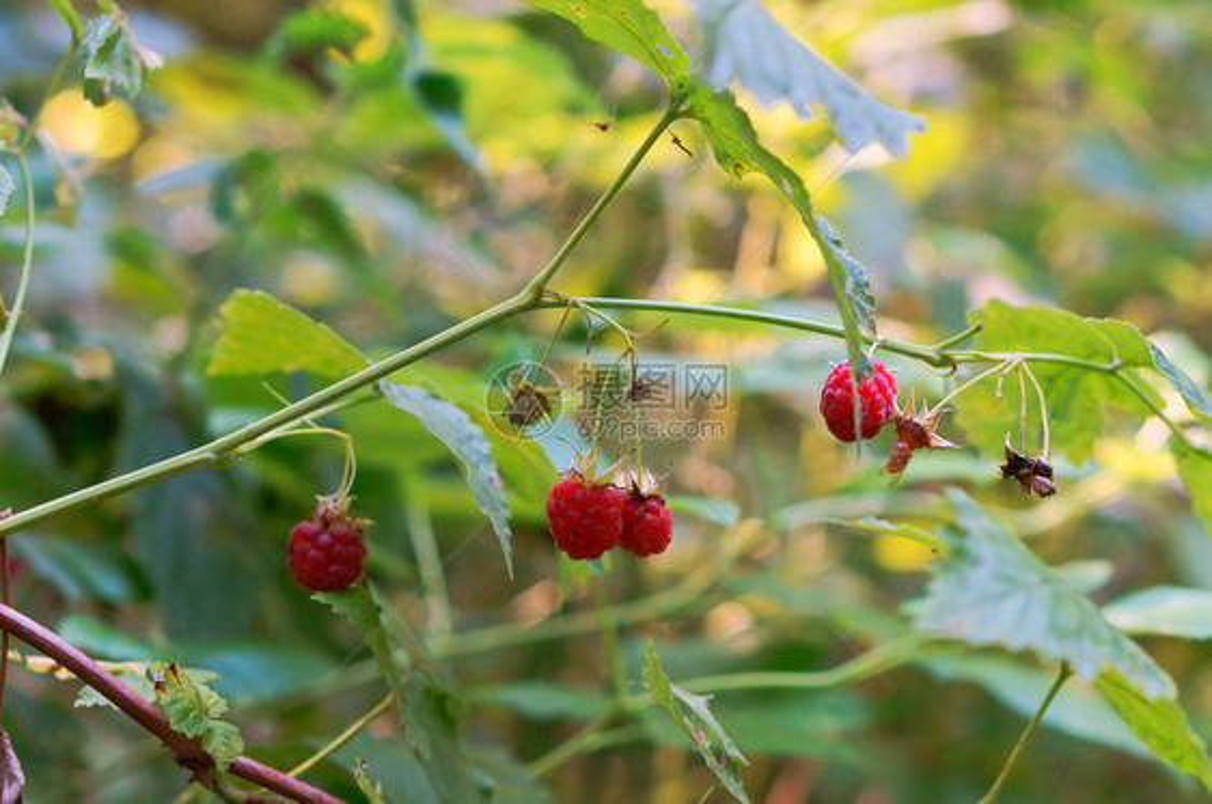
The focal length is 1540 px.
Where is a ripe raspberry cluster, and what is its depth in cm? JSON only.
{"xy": [607, 518], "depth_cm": 29.9}
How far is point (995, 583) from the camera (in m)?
0.260
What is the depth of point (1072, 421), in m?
0.339
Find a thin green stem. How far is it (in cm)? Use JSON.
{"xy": [598, 208], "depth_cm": 27.2}
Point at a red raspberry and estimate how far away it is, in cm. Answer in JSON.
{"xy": [868, 397], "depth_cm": 29.1}
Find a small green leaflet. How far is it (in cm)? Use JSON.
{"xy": [768, 164], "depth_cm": 26.8}
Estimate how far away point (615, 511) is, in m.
0.301
